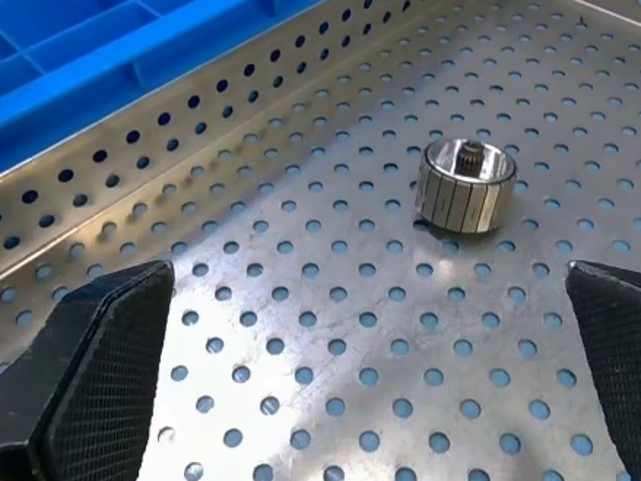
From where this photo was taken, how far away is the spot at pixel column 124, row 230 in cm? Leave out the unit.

23.3

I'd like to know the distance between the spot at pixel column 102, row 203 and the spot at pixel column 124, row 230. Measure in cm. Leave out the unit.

1.4

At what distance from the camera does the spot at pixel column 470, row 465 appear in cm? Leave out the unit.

17.6

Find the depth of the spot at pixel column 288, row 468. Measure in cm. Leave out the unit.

17.8

